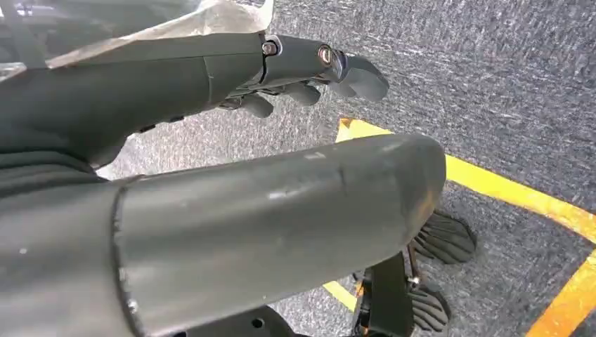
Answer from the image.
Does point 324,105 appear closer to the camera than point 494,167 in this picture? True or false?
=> False
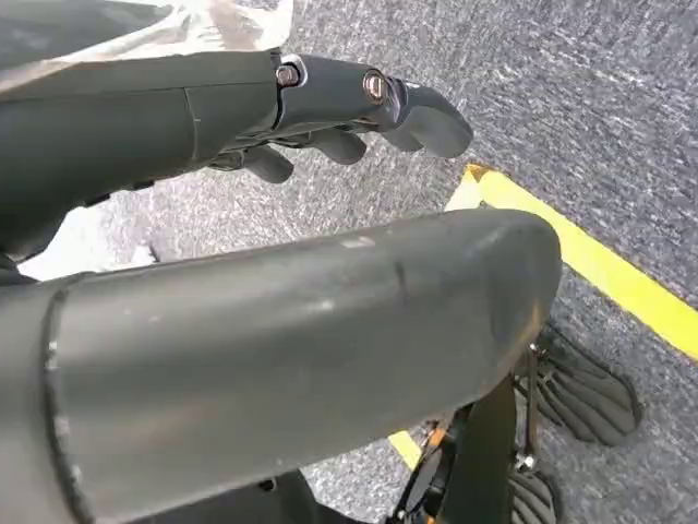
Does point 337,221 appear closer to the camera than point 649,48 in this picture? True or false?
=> False
